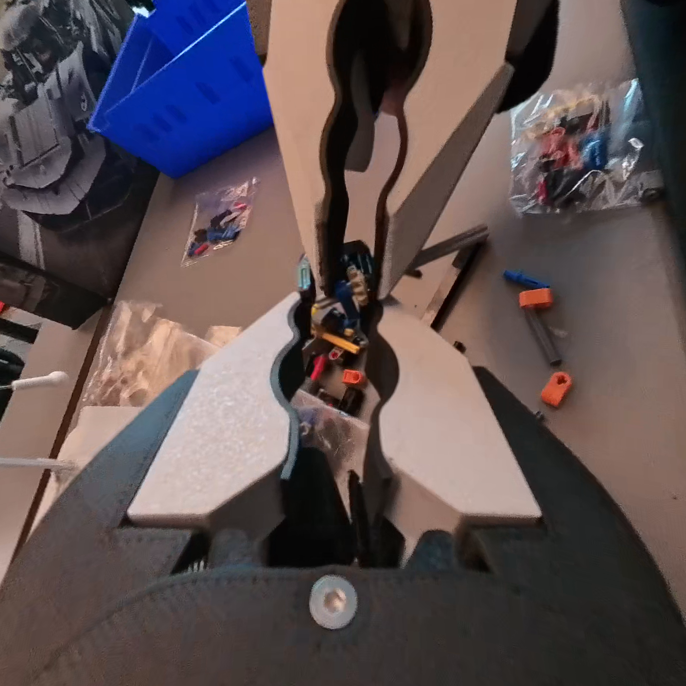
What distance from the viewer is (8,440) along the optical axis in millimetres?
465

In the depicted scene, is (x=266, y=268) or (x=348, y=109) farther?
(x=266, y=268)

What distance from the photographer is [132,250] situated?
47.5 cm

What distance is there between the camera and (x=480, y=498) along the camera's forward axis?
0.218 feet

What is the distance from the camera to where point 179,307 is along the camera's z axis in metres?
0.38

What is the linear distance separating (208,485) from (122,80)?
1.834 feet

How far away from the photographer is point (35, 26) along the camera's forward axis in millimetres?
399

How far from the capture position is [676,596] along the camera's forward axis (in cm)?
14.6

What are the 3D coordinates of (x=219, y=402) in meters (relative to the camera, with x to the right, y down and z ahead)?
(-0.027, 0.013, 0.084)

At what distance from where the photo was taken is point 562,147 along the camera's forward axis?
0.22m

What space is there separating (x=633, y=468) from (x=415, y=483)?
0.14m

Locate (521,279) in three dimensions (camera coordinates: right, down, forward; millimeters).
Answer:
(95, -34, 209)

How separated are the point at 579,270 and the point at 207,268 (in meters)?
0.31

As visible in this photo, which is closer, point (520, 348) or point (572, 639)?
point (572, 639)

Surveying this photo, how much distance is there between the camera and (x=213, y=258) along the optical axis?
0.38 m

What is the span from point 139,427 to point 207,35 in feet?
1.21
